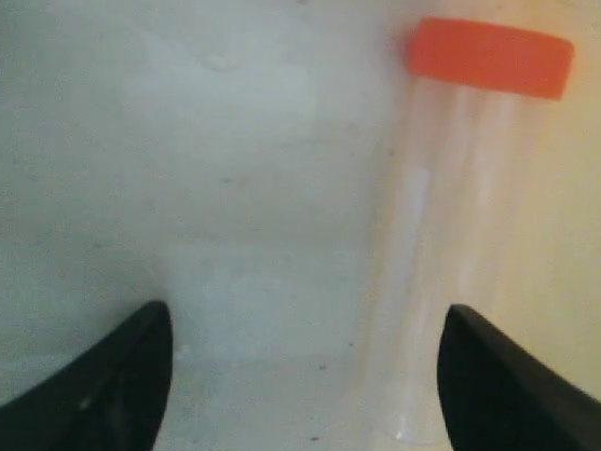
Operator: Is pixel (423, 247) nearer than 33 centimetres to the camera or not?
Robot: Yep
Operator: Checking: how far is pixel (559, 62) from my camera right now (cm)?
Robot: 12.5 centimetres.
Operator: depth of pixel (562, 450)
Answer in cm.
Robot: Looks like 6.8 centimetres.
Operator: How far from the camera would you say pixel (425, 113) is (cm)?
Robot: That's 14.0 centimetres.
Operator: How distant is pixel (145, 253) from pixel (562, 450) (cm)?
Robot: 9.1 centimetres
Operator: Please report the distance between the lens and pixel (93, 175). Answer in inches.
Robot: 4.5 inches or so.
